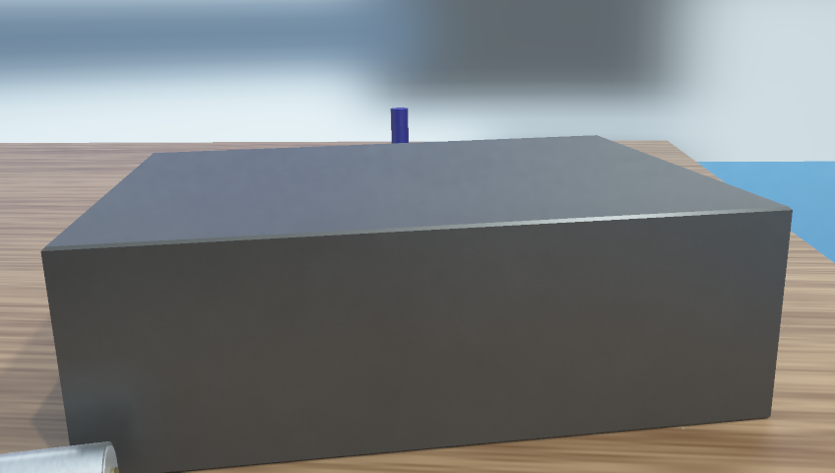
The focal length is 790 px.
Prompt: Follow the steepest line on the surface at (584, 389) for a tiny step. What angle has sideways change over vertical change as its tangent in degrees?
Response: 0°

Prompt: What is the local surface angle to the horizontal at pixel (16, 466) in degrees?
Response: 20°

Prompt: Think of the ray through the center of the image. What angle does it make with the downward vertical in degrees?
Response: 75°

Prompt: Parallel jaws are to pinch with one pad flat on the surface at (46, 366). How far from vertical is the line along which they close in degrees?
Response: 0°

